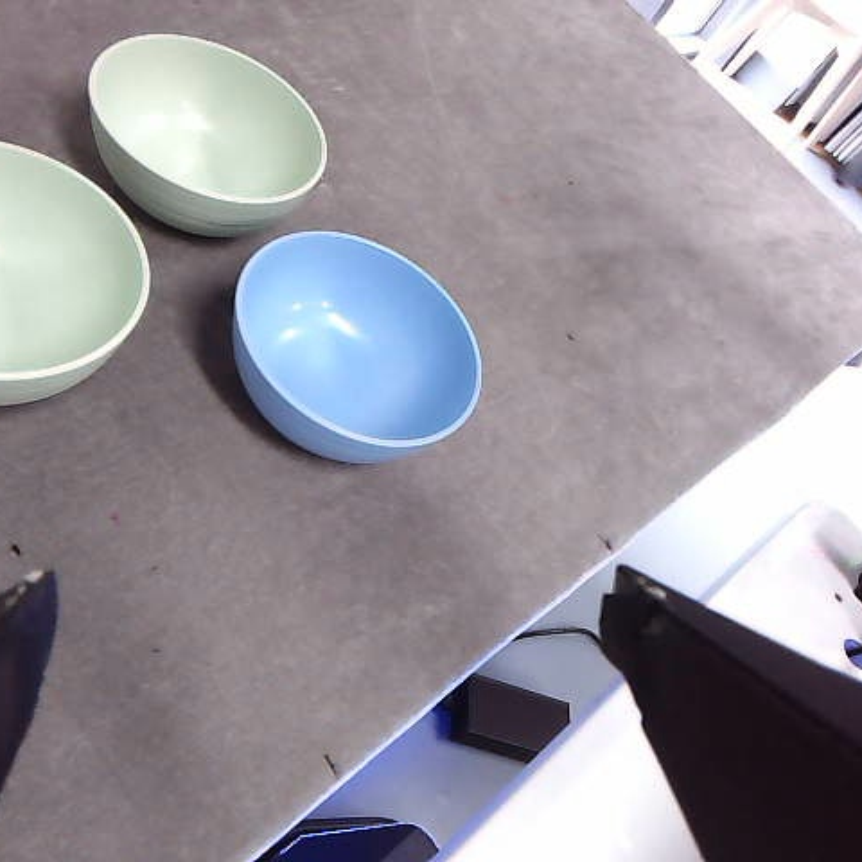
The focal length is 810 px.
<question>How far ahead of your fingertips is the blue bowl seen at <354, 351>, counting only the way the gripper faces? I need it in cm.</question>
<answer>Approximately 34.9 cm.</answer>
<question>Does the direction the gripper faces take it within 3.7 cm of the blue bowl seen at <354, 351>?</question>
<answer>No.</answer>
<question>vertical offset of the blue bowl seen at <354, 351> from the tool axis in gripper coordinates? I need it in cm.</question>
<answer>5.1 cm down.</answer>
